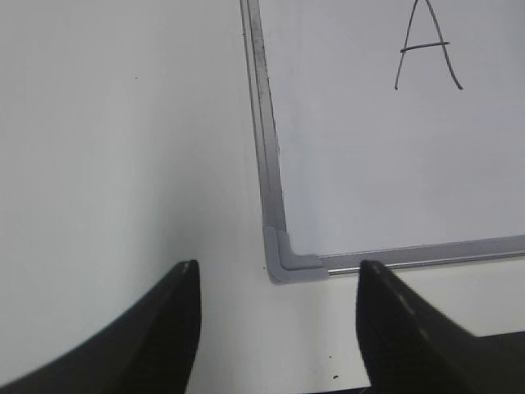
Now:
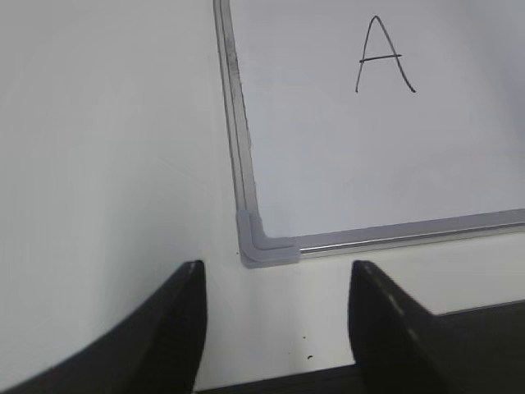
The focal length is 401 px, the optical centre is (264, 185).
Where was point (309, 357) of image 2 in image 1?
[335, 377]
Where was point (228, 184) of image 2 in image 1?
[255, 193]
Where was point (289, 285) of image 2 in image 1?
[315, 303]
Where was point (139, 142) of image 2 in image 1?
[164, 146]
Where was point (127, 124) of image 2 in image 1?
[152, 125]
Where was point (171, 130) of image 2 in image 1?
[196, 133]
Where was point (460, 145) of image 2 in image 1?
[508, 152]
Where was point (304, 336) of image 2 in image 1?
[330, 356]
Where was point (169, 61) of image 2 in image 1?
[194, 51]
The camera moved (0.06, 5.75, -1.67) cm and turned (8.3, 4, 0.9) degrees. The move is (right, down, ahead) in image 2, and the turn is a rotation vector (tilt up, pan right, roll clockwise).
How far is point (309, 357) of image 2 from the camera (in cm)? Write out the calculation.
In image 1: (335, 377)
Lens distortion: small
Without the rotation = (335, 377) rotated by (-8.3, -4, -0.9) degrees = (315, 451)
Disparity in y = 451 − 357 = 94 px
Pixels from centre = 451 − 185 = 266 px
Depth = (focal length × move down − pixels from centre × move ahead) / disparity = (401 × 5.75 − 266 × (-1.67)) / 94 = (2305.75 − (-444.22)) / 94 = 2749.97 / 94 = 29.3 cm
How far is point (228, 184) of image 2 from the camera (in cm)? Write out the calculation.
In image 1: (255, 193)
Lens distortion: small
Without the rotation = (255, 193) rotated by (-8.3, -4, -0.9) degrees = (227, 252)
Disparity in y = 252 − 184 = 68 px
Pixels from centre = 252 − 185 = 67 px
Depth = (focal length × move down − pixels from centre × move ahead) / disparity = (401 × 5.75 − 67 × (-1.67)) / 68 = (2305.75 − (-111.89)) / 68 = 2417.64 / 68 = 35.6 cm
